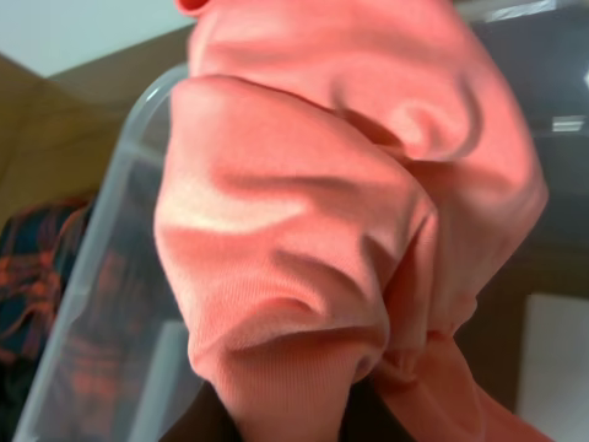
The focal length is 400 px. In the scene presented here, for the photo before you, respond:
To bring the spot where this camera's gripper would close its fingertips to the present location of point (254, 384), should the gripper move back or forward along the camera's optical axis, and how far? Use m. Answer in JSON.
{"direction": "back", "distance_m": 0.019}

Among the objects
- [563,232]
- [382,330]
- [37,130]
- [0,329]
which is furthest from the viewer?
[37,130]

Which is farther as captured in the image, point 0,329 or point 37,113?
point 37,113

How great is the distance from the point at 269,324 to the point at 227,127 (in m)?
0.05

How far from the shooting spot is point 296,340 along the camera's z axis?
0.08 meters

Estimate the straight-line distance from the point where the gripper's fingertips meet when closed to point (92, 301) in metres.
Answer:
0.09

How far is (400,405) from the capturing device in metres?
0.09

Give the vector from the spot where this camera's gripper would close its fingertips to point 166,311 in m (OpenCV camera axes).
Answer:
(-0.052, 0.002, 0.067)

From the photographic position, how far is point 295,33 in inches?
3.60

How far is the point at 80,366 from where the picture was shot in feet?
0.46

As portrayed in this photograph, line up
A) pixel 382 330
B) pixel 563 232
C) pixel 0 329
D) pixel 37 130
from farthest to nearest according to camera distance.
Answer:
pixel 37 130
pixel 0 329
pixel 563 232
pixel 382 330

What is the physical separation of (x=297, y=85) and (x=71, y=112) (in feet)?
1.78

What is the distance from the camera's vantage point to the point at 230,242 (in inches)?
3.56

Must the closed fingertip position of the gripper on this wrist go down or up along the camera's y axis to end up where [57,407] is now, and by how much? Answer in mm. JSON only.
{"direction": "down", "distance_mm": 29}

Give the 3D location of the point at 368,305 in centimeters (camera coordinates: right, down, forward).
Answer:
(1.4, 1.6, 7.7)

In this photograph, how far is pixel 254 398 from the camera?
0.246 ft

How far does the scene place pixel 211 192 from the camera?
92 mm

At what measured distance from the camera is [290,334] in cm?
7.8

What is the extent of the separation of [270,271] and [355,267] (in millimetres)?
18

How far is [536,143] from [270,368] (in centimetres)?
18.2

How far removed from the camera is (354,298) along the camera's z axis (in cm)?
7.7

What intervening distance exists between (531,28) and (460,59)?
0.17 m

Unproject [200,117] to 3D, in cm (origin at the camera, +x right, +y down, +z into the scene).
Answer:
(-2.3, -2.5, 9.6)

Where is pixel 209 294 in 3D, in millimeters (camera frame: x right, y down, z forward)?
(-19, 16, 90)

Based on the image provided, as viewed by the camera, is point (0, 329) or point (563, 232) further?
point (0, 329)

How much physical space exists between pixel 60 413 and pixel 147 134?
103 millimetres

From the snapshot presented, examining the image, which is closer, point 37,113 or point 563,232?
point 563,232
